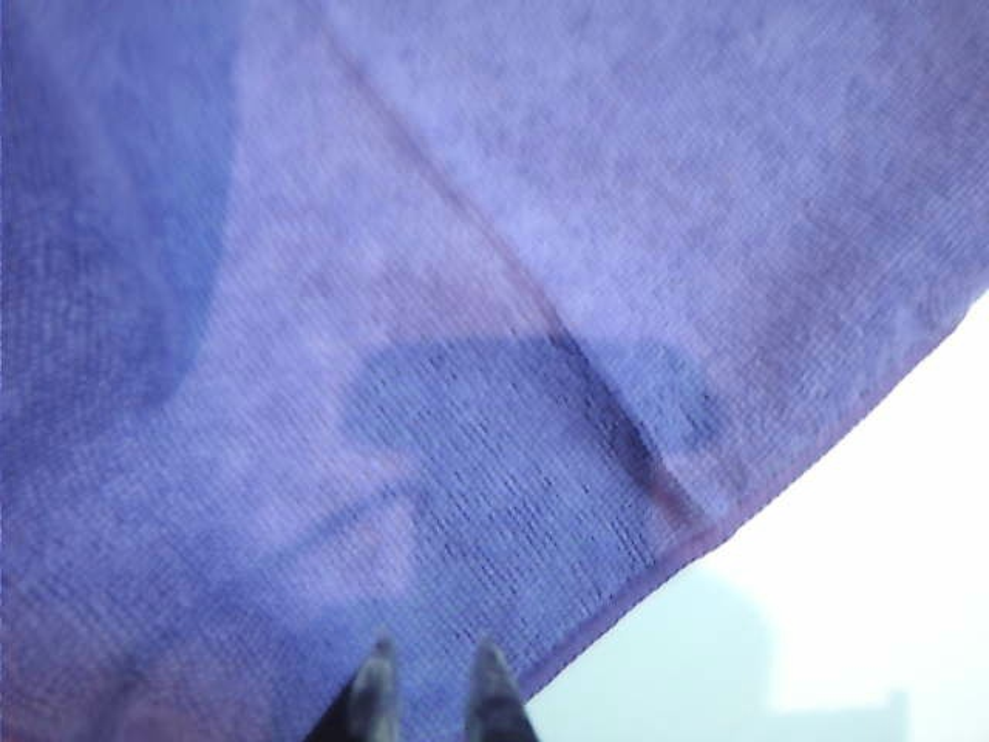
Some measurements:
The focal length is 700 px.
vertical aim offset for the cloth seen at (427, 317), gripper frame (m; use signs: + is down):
-0.004
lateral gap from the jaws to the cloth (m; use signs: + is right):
-0.011
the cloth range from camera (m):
0.170
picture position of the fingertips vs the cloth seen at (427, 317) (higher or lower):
lower
